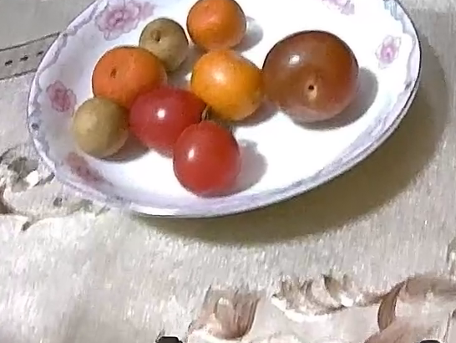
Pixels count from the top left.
to get centred horizontally in the frame, the large dark tomato at column 310, row 71 needs to go left.
Toward the large dark tomato at column 310, row 71, the red tomato at column 208, row 158 needs a camera-frame move of 40 millimetres to the right, 36 millimetres up and 11 millimetres forward.
